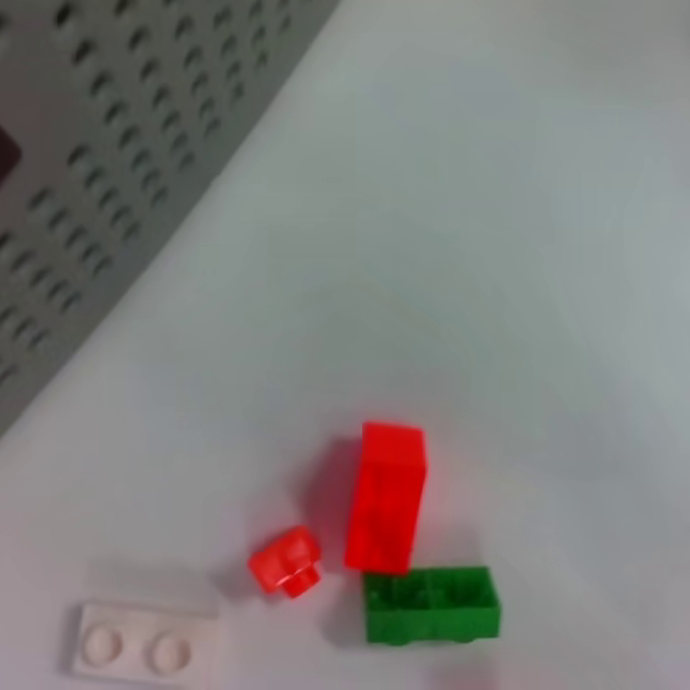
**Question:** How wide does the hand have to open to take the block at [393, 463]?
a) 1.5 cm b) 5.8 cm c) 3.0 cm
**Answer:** a

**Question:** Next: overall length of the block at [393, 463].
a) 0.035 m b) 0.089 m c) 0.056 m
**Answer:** a

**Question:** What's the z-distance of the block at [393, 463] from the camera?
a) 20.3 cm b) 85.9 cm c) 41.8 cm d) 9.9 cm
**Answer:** a

